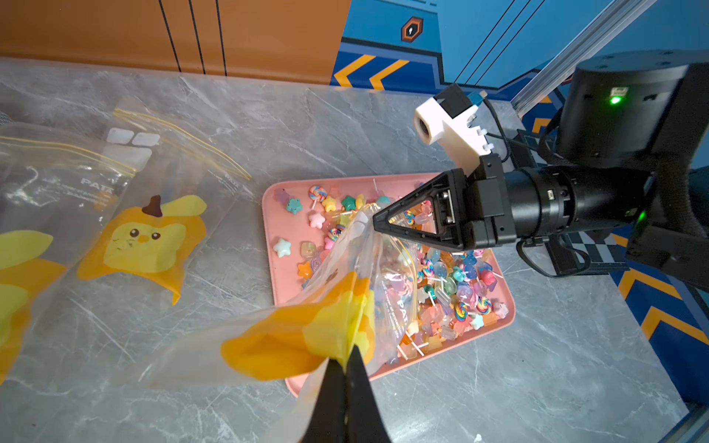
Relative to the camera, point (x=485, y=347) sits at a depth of 38.2 centimeters.
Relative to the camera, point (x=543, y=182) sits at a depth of 20.0 centimeters.
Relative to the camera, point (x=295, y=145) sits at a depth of 42.2 centimeters.
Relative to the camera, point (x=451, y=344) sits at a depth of 35.5 centimeters.
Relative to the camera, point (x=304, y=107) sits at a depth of 46.1 centimeters.
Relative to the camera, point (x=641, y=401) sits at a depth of 43.1 centimeters.
